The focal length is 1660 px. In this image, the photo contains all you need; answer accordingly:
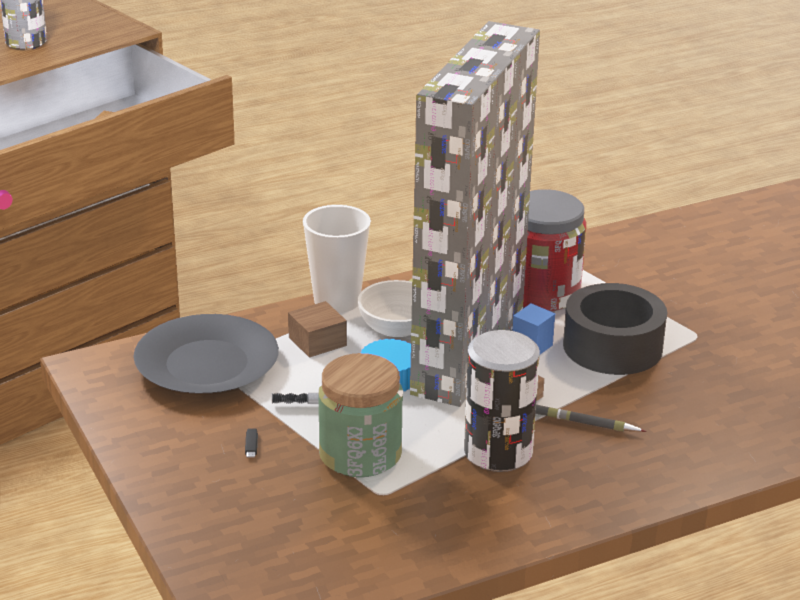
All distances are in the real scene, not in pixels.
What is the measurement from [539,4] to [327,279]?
2912 millimetres

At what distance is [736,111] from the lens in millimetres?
3966

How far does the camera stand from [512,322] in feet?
5.825

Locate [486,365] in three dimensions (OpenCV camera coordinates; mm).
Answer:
(79, 60, 1505)

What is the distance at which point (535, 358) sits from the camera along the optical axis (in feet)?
4.973

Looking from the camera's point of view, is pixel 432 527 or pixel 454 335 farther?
pixel 454 335

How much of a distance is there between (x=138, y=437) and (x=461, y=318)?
33.4cm

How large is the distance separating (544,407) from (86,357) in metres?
0.480

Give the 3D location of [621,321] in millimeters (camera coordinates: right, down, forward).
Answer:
(238, 23, 1779)

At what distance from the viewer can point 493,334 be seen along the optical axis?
60.81 inches

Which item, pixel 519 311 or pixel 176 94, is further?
pixel 176 94

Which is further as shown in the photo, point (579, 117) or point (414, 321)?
point (579, 117)

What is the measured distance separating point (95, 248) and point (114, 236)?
3.9cm

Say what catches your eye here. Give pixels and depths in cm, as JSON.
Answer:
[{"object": "pen", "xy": [585, 419], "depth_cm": 162.8}, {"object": "cup", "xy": [337, 254], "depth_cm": 175.6}]

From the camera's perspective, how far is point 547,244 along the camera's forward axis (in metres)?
1.762

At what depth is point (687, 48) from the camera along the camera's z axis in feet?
14.085

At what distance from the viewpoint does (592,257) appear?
1.920 meters

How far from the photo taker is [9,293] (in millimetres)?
2657
